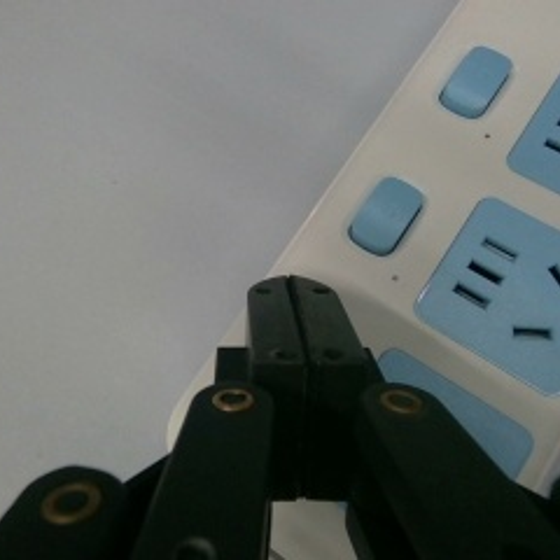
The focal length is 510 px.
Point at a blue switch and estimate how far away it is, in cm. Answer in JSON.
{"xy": [470, 89], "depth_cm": 12.1}
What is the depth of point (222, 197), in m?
0.154
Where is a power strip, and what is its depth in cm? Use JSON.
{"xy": [488, 234], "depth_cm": 11.2}
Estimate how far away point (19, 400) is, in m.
0.146
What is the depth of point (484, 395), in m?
0.103
